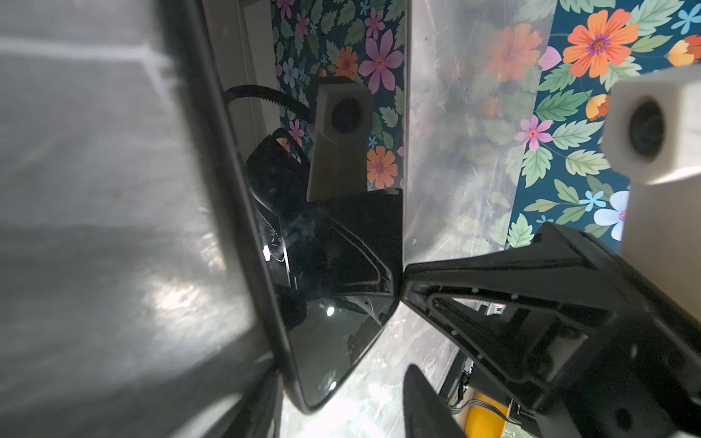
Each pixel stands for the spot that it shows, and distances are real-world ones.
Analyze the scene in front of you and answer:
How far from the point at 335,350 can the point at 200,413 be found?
0.051 m

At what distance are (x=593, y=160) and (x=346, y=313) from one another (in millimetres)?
608

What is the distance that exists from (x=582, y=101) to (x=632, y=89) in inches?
20.39

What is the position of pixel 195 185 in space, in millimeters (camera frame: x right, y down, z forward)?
(-35, -7, 61)

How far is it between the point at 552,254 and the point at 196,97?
15.2 centimetres

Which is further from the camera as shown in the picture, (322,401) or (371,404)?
(371,404)

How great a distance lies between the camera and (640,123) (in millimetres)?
100

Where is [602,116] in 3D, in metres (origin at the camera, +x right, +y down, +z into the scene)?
(0.433, -0.165, 0.482)

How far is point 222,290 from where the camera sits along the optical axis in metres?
0.071

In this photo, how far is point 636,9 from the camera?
423 mm

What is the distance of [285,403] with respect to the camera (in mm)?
102

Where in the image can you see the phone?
(333,274)

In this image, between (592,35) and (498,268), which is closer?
(498,268)

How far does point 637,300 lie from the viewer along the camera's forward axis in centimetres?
10.4

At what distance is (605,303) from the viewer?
0.102 m

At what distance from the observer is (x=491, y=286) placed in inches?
4.58

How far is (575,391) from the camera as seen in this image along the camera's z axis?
0.116m

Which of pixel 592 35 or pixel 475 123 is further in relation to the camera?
pixel 592 35
